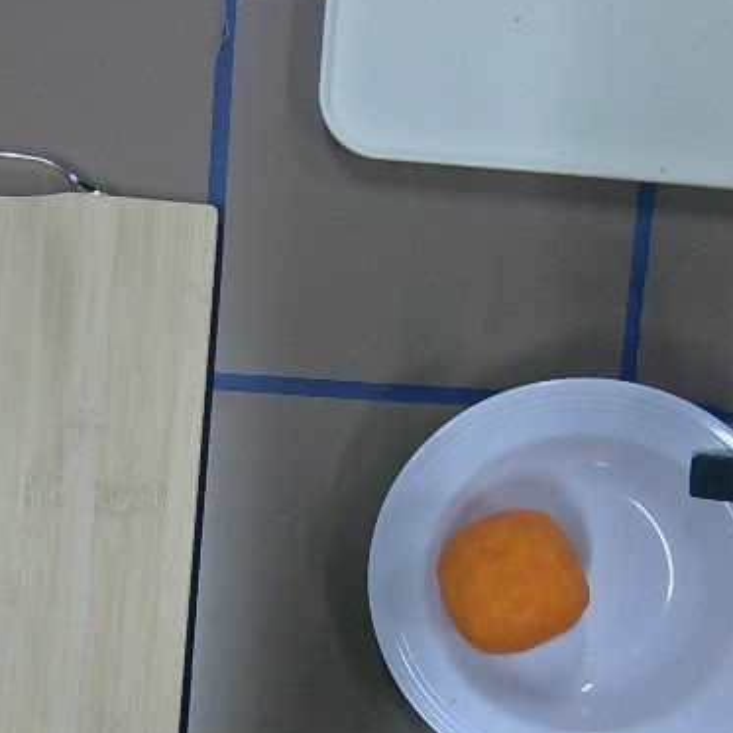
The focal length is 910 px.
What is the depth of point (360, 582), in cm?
52.4
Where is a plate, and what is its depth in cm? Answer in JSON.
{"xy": [680, 659], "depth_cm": 51.8}
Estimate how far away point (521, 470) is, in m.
0.50
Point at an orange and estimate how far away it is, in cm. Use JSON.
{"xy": [513, 586], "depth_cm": 47.0}
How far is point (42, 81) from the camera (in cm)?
49.3
